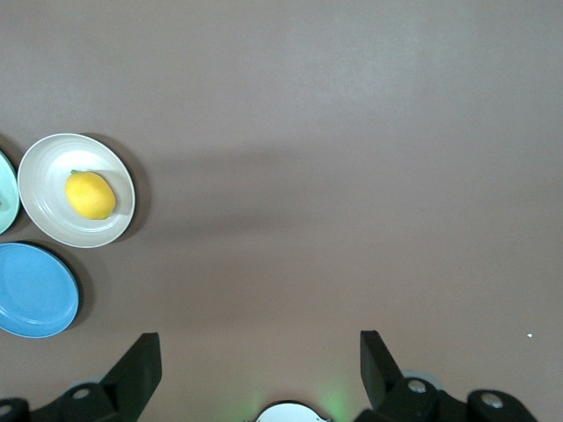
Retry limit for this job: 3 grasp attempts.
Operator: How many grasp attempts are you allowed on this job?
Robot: I am allowed 3 grasp attempts.
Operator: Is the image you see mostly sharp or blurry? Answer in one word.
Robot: Sharp
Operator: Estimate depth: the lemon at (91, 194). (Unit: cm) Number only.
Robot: 53.1
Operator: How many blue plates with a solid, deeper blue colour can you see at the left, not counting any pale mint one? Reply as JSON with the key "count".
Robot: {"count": 1}
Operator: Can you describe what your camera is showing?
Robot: A lemon sits on a white plate beside a blue plate and a partly visible mint one on a plain grey-brown surface, with dark gripper parts at the bottom edge.
